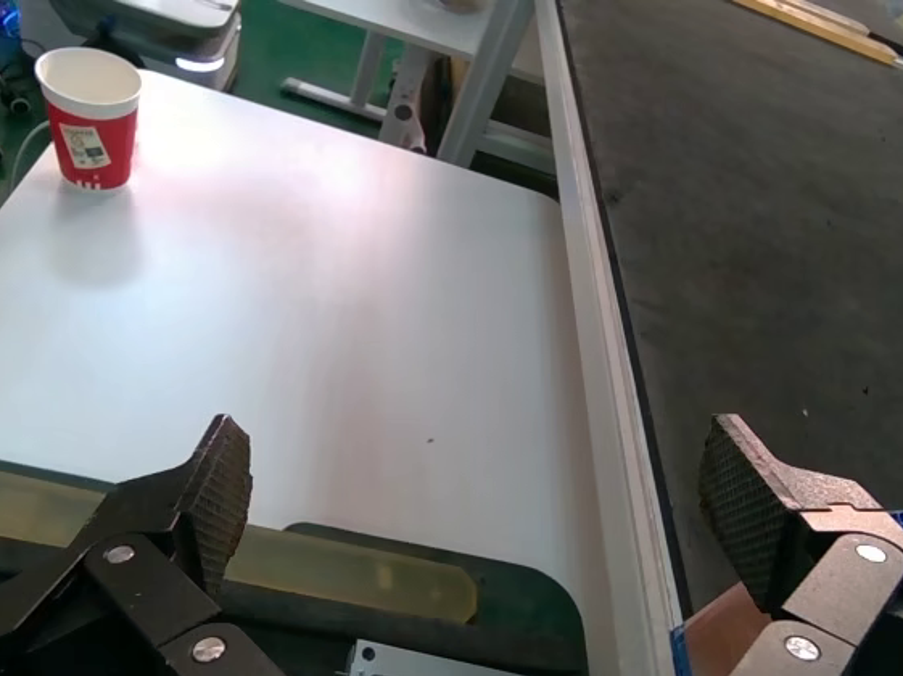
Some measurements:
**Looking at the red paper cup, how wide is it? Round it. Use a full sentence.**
The red paper cup has a width of 3 inches.

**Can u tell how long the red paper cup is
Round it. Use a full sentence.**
End to end, the red paper cup spans about 5 inches.

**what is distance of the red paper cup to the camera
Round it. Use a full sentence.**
The distance between the camera and the red paper cup comes out to 25 inches.

